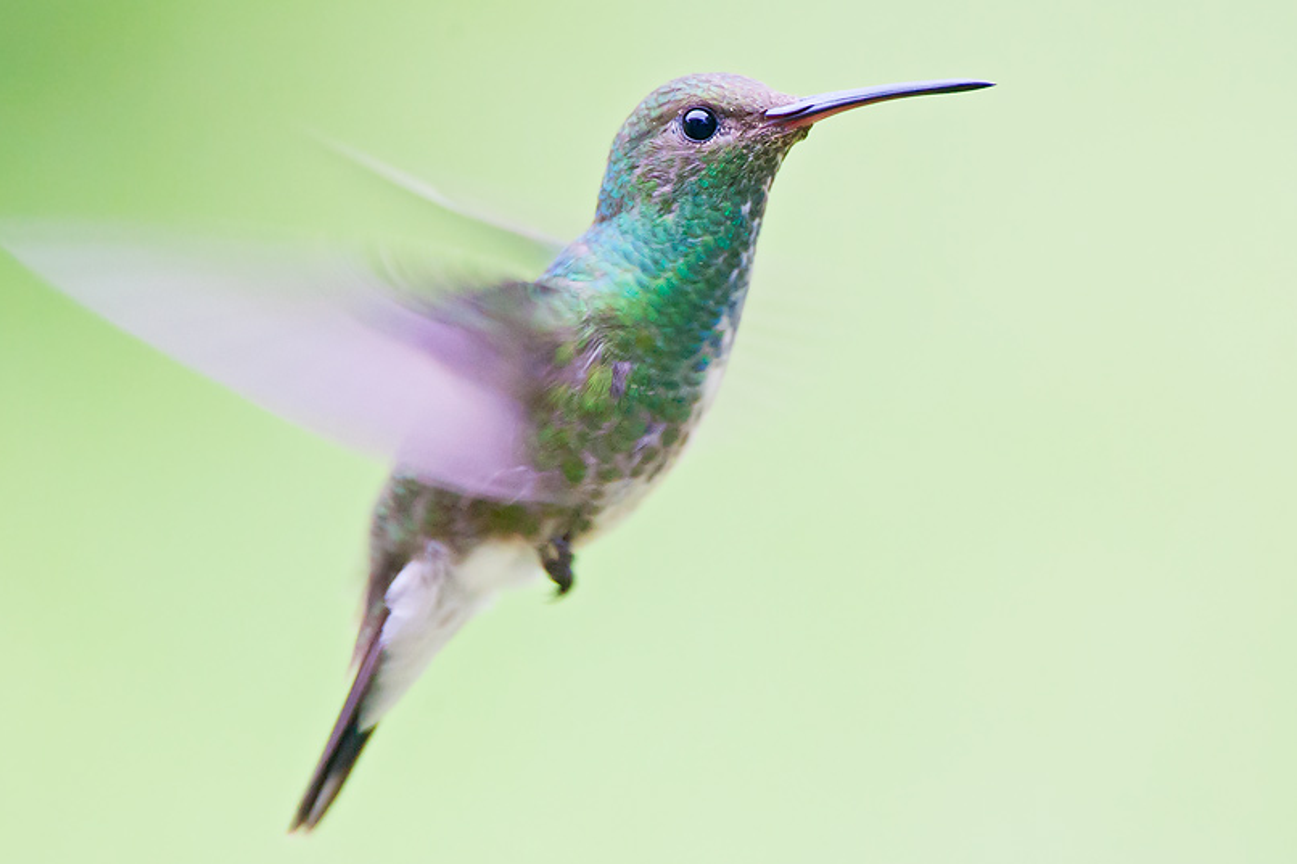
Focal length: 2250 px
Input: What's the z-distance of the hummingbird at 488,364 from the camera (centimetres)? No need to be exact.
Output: 19
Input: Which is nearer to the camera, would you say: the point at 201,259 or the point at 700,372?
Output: point at 201,259
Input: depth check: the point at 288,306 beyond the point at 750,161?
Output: no
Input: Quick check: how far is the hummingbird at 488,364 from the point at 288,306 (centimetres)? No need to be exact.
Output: 3
